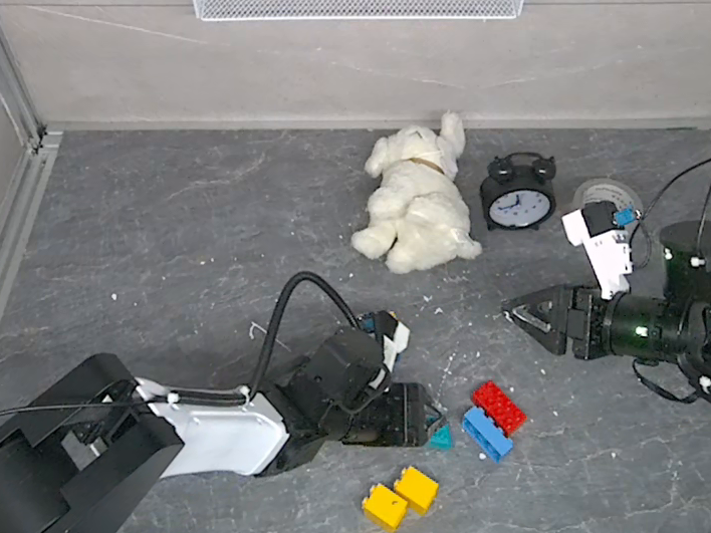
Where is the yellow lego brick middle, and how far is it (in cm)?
(420, 492), 83.1 cm
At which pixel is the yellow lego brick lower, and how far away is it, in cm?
(388, 508), 81.8 cm
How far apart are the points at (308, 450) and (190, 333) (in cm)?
34.7
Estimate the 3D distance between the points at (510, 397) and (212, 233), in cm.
48.5
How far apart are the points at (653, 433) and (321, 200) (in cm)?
55.5
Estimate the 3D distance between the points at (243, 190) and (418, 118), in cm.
33.1
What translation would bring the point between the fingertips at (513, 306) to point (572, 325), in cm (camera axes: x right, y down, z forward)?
3.7, 0.5, -7.9
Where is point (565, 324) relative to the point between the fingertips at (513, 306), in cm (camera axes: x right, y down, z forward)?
2.8, 0.3, -8.8
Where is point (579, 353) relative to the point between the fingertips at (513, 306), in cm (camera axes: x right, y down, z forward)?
3.8, 2.7, -9.9
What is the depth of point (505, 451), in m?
0.86
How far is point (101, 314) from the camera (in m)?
1.01
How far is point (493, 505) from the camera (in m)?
0.85
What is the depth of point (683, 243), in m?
0.61
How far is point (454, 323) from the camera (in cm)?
99.8
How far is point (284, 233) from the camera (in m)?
1.09
